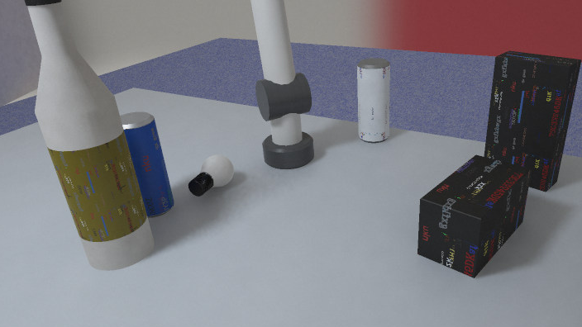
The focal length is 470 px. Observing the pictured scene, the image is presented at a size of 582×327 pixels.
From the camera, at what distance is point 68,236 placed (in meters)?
0.615

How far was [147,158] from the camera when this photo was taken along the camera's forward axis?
1.970ft

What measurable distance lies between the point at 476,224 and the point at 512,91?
23.7 centimetres

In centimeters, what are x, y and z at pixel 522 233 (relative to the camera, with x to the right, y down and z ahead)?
(27.0, 8.1, 53.1)

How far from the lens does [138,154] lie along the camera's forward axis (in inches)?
23.38

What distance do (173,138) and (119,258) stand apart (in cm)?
38.6

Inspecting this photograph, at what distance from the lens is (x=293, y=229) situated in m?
0.583

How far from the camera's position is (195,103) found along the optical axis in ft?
3.498

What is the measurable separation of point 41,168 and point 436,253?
2.184 feet

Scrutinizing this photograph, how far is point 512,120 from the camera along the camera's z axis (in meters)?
0.606

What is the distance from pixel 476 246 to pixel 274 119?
0.364 meters

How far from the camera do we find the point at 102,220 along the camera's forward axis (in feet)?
1.682

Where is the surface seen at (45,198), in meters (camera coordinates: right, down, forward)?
(-0.364, 0.053, 0.715)

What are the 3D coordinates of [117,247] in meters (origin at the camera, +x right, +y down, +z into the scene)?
(-0.193, 0.094, 0.531)

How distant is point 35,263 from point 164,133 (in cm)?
39.4

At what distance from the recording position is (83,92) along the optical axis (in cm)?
46.6

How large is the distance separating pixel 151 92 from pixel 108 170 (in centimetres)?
71.2

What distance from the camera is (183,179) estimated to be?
732 mm
